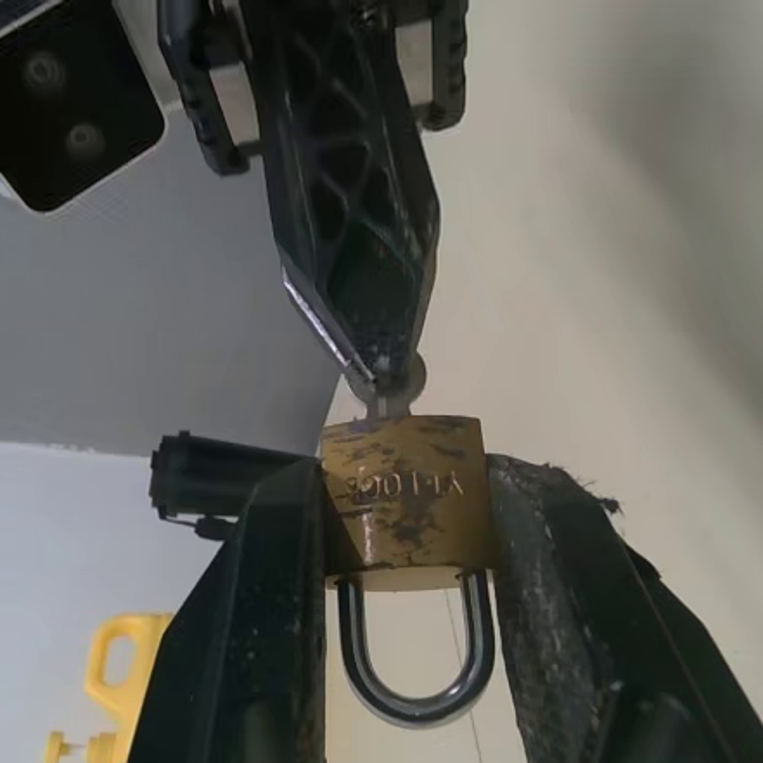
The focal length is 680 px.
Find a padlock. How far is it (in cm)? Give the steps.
Location: (409, 528)
Edges: (406, 417), (419, 725)
Size in the image = sqrt((419 - 406)^2 + (725 - 417)^2) = 308 px
True size: about 4.2 cm
Distance from the camera = focal length * true size / size in the image = 680 * 4.2 / 308 = 9.3 cm
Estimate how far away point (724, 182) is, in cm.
20.7
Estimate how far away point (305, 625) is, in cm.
6.5
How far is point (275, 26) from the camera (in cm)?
11.6
